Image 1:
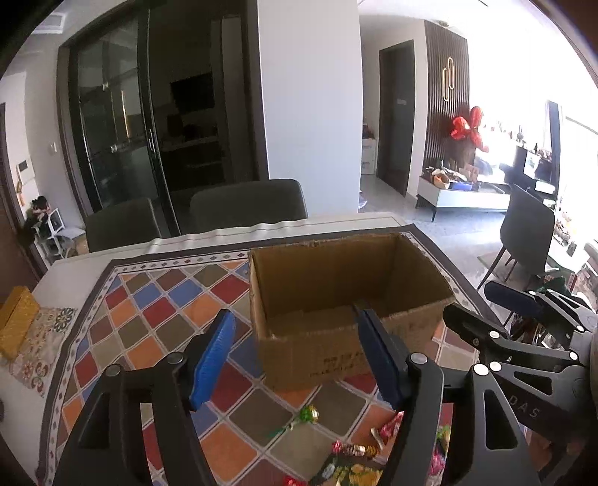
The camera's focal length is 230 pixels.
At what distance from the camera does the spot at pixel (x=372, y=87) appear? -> 2.73 m
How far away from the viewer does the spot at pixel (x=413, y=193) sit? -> 2.46 m
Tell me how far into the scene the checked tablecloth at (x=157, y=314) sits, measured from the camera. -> 0.40 m
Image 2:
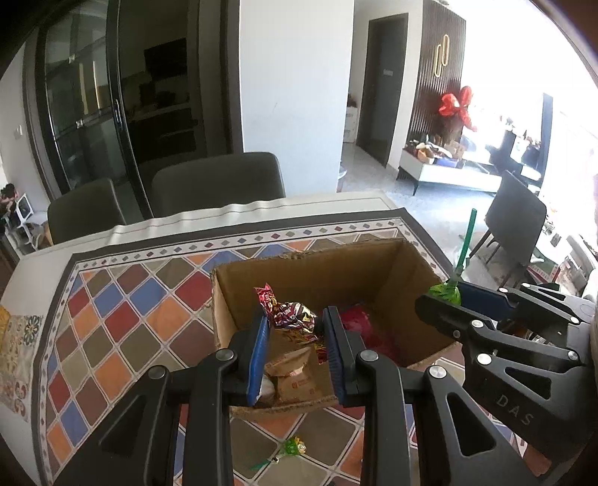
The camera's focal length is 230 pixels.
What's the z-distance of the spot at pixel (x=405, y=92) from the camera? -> 1.82 m
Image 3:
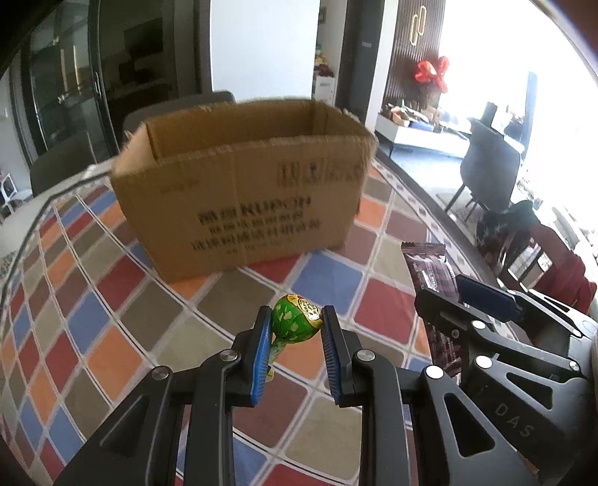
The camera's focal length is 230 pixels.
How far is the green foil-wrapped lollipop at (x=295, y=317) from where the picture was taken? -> 0.10 m
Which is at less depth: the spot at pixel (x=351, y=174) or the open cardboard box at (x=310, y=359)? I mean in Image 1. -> the open cardboard box at (x=310, y=359)
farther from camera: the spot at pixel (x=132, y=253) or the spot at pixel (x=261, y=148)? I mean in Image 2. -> the spot at pixel (x=261, y=148)
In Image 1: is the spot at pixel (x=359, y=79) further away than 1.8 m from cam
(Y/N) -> N
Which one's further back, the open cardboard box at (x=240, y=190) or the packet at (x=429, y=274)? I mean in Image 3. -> the open cardboard box
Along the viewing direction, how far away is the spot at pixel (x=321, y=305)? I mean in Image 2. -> 0.32 m
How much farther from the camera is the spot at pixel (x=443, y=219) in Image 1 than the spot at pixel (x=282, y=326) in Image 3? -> 2.08 m
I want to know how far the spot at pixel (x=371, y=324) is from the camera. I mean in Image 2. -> 0.33 m
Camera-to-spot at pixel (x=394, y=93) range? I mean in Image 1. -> 2.45 m
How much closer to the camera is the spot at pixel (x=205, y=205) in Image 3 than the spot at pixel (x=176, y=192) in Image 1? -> 2.90 m
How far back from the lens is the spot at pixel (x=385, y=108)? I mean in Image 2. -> 2.46 m
